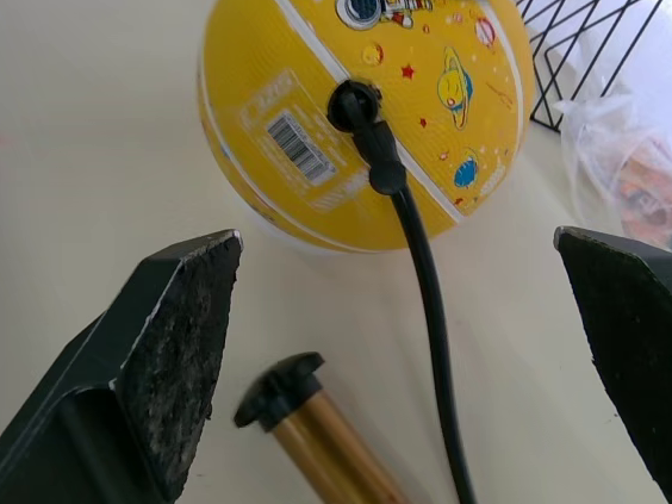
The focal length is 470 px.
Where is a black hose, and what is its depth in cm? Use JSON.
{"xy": [403, 200], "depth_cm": 18.1}
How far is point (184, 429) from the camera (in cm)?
7.2
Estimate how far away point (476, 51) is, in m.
0.189
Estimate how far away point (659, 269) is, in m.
0.071
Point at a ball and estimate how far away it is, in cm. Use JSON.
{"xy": [310, 16], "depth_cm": 17.5}
